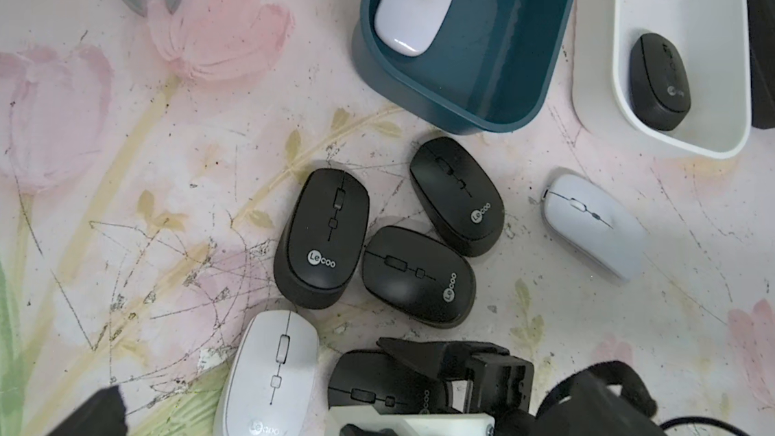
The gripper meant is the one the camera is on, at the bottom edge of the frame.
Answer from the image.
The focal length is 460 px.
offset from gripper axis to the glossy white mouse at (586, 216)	right 210 millimeters, then down 144 millimeters
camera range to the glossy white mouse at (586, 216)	410 millimeters
